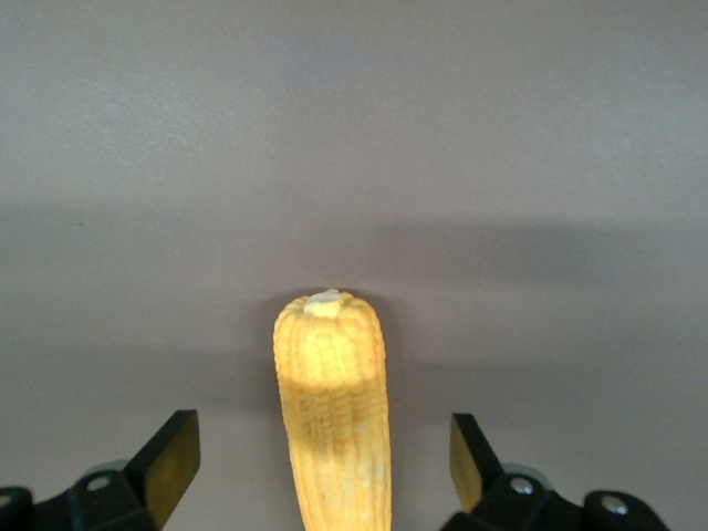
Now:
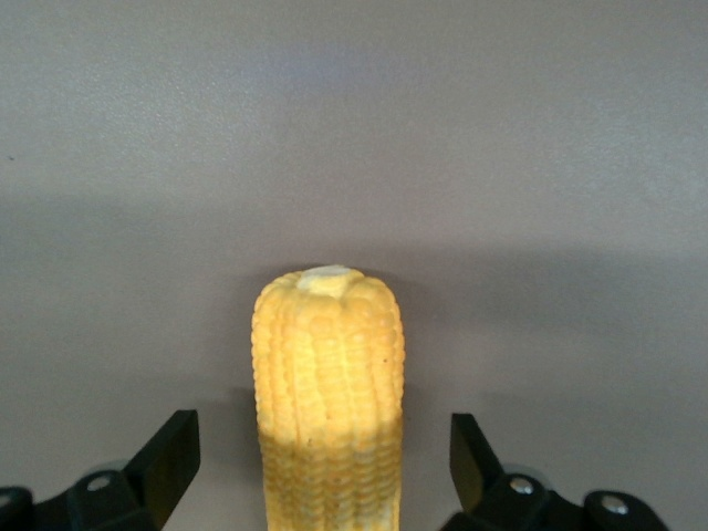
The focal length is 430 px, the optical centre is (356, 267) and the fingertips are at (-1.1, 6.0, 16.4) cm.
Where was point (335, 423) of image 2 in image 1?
[337, 406]
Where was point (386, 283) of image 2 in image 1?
[369, 302]
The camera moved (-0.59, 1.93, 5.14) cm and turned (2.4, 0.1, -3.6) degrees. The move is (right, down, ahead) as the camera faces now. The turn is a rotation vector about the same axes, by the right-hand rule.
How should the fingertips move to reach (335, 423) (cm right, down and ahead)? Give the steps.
In image 1: (337, 406)
Lens distortion: small
With the camera's turn undone = (337, 406) rotated by (-2.4, -0.1, 3.6) degrees = (327, 425)
Disparity in x = 327 - 335 = -8 px, too small to triangulate
Depth by eye ≈ 12.7 cm
Right of the camera = (x - centre x) * depth / focal length = (335 - 356) * 12.7 / 430 = -0.6 cm
Down from the camera = (y - centre y) * depth / focal length = (423 - 267) * 12.7 / 430 = 4.6 cm
Offset = (right, down, depth) - fingertips = (-0.6, 4.6, 12.7) - (-1.1, 6.0, 16.4) = (0.5, -1.4, -3.7) cm
Would the fingertips close on that exact spot? maybe
